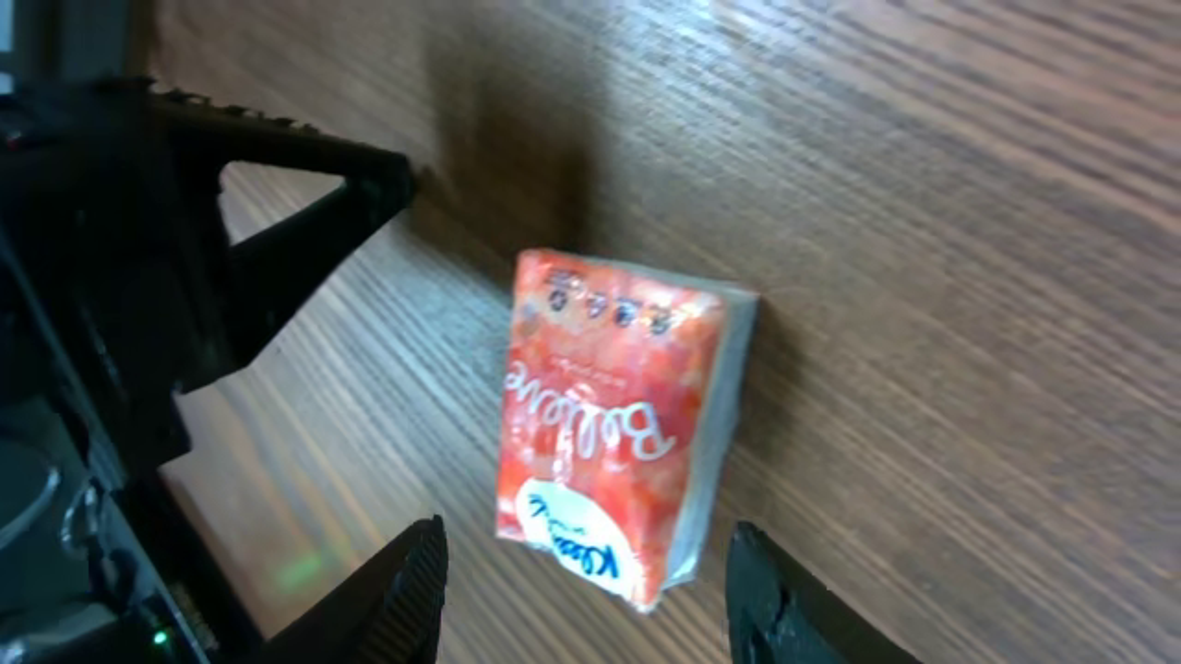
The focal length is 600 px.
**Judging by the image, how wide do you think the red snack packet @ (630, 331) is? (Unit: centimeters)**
Around 5.2 centimeters

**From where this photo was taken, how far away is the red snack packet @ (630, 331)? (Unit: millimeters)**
Around 123 millimeters

